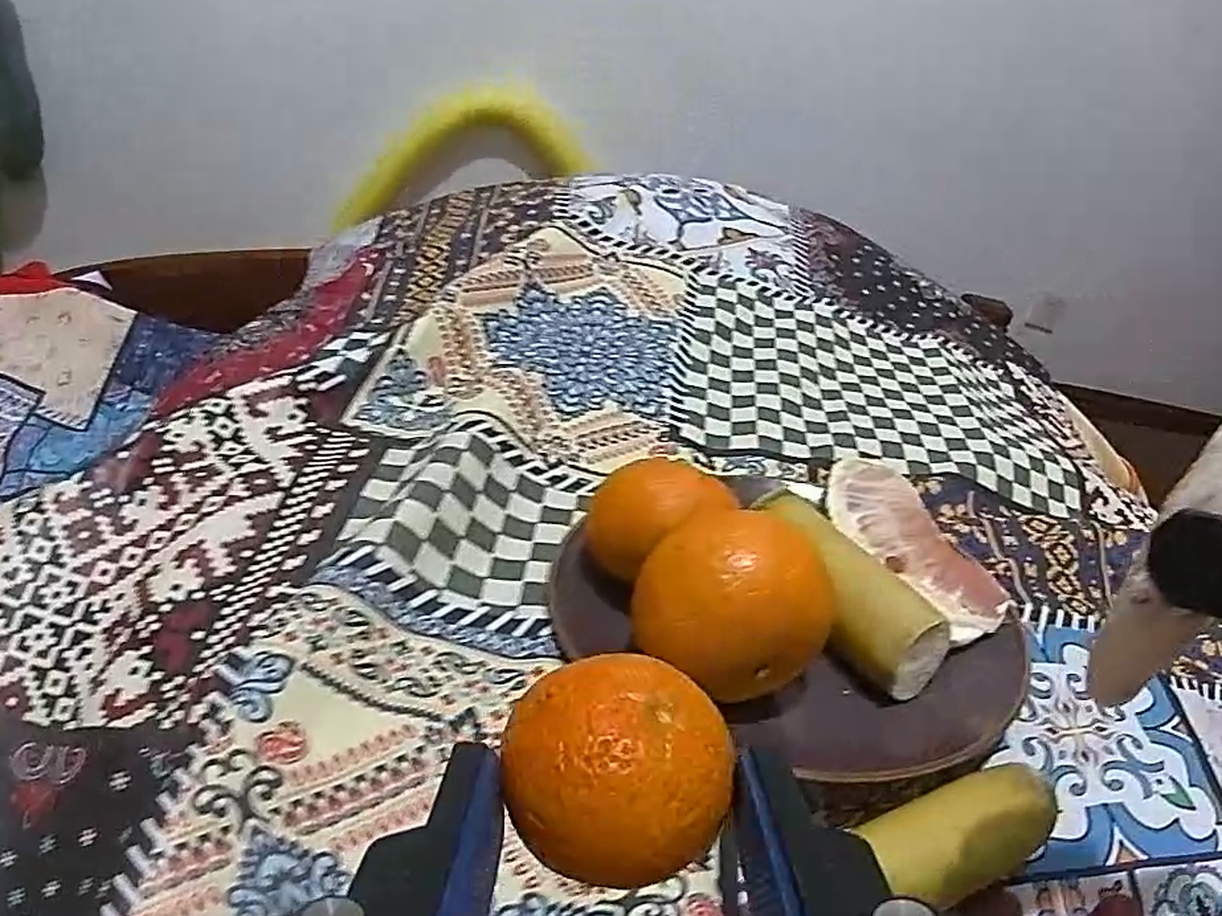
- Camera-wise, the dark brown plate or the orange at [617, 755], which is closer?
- The orange
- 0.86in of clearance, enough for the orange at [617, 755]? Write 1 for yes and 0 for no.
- 0
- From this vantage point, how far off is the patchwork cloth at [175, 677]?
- 10in
